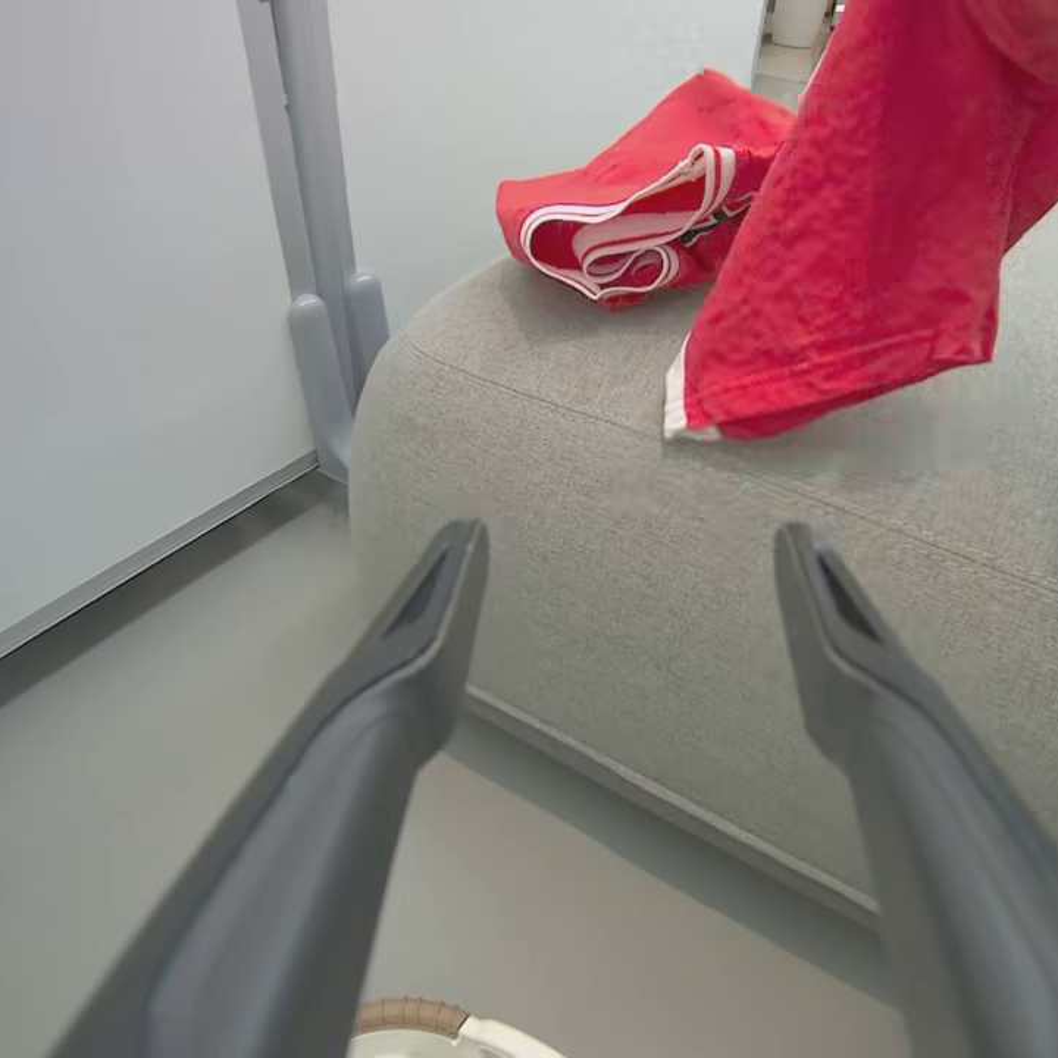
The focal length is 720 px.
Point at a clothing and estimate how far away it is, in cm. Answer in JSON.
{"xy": [966, 108], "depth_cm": 24.7}
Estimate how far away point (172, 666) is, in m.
0.59
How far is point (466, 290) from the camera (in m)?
0.43
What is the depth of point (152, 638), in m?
0.61
